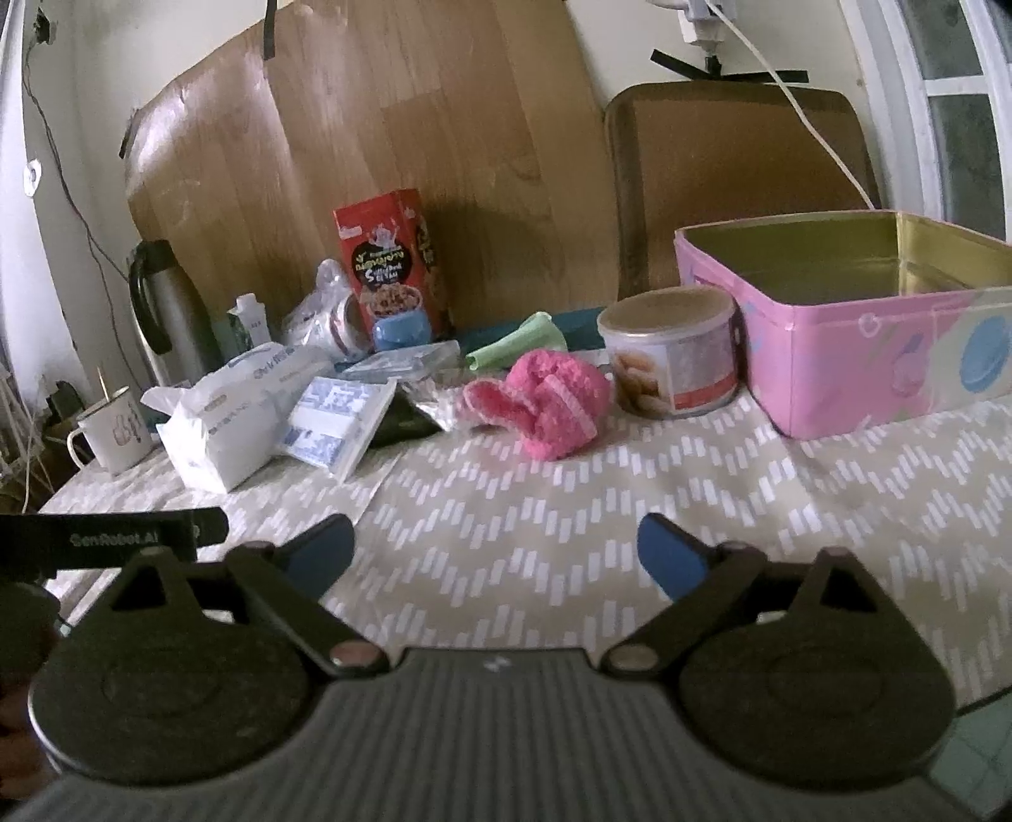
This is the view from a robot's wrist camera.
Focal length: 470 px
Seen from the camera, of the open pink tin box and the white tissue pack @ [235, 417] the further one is the white tissue pack.
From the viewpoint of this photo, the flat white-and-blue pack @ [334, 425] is 31 centimeters away.
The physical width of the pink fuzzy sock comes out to 6 centimeters.
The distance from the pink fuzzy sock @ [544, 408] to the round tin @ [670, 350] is 8 centimeters.
